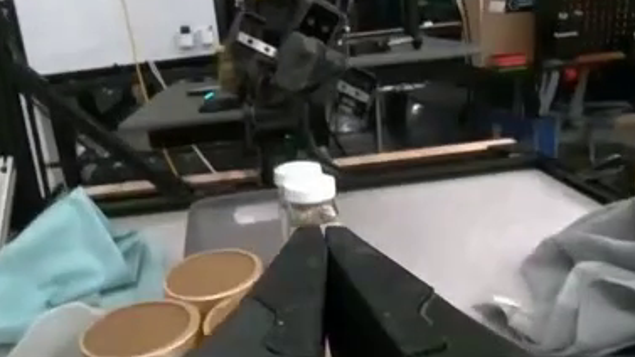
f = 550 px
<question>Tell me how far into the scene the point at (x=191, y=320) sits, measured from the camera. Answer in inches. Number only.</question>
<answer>10.5</answer>
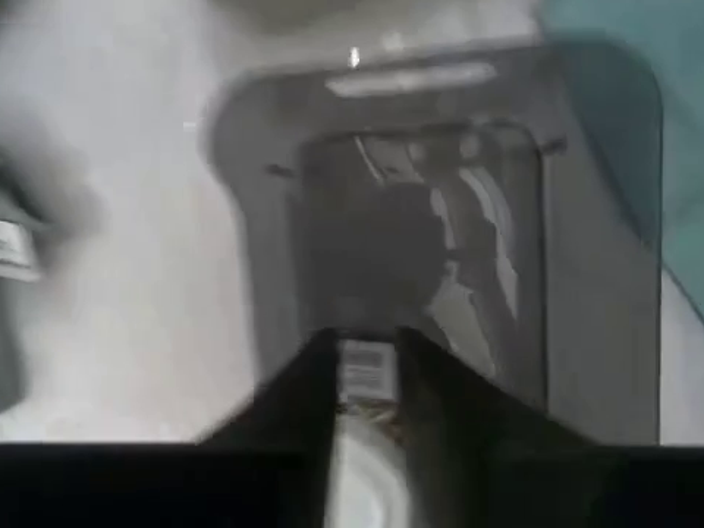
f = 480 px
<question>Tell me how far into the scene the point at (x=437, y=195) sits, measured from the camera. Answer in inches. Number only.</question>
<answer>8.9</answer>
